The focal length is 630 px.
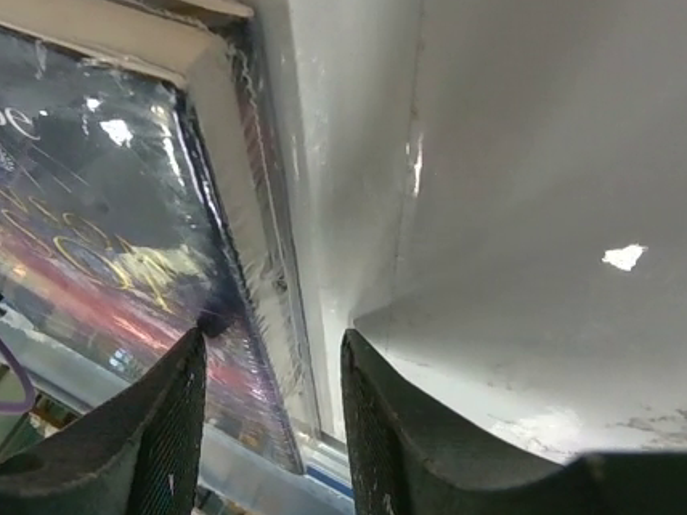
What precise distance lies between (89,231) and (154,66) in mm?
62

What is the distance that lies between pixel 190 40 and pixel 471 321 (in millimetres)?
73

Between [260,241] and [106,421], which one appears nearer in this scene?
[106,421]

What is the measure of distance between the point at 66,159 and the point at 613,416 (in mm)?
111

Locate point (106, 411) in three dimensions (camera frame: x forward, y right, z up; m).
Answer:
(0.092, -0.036, -0.023)

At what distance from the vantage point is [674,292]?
8.8 centimetres

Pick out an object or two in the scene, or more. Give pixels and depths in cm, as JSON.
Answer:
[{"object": "purple book", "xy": [58, 188], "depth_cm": 11.2}]

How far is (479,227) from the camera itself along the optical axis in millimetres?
96

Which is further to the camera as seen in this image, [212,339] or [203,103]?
[212,339]

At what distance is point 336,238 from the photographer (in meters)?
0.119

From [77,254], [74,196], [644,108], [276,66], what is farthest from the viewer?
[77,254]

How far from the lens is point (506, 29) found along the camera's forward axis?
6.6cm

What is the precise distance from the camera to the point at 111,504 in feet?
0.199

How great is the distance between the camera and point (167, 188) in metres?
0.093

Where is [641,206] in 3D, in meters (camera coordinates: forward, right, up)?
(0.078, 0.035, 0.006)

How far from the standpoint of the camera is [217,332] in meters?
0.141

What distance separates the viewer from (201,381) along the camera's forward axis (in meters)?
0.132
